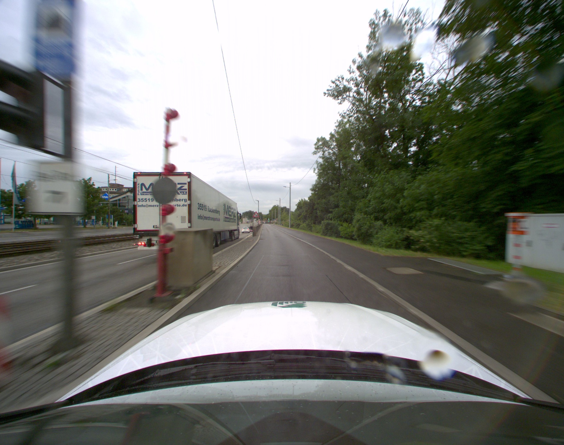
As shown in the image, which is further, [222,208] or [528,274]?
[222,208]

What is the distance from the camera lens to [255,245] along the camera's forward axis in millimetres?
14459

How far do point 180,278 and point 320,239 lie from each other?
47.5 ft

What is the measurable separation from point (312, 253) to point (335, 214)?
15.1 m

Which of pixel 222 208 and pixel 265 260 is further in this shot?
pixel 222 208

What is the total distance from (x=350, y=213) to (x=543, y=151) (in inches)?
672

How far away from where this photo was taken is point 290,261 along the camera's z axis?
8.55 metres

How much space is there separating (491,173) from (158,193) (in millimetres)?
11870

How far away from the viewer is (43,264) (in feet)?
30.5

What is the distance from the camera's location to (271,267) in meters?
7.56

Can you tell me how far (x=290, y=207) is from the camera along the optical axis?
5149 cm

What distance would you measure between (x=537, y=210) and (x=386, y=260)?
4.85m

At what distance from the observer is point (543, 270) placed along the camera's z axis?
604 centimetres

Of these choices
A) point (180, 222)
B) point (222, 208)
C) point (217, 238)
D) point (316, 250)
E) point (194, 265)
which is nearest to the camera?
point (194, 265)

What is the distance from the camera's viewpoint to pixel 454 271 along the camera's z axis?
19.6 feet

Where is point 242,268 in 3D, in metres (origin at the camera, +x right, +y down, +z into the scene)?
(-1.51, 1.62, 7.28)

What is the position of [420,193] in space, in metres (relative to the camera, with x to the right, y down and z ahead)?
(9.62, -1.94, 15.14)

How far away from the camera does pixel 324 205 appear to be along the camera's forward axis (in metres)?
29.0

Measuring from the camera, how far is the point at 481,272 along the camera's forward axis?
5.63m

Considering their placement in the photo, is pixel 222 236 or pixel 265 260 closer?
pixel 265 260

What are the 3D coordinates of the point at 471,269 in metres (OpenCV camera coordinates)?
(5.31, 1.36, 6.05)

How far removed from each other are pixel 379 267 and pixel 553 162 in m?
5.02

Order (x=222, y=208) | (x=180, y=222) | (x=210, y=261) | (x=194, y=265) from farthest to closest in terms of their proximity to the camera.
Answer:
(x=222, y=208) → (x=180, y=222) → (x=210, y=261) → (x=194, y=265)
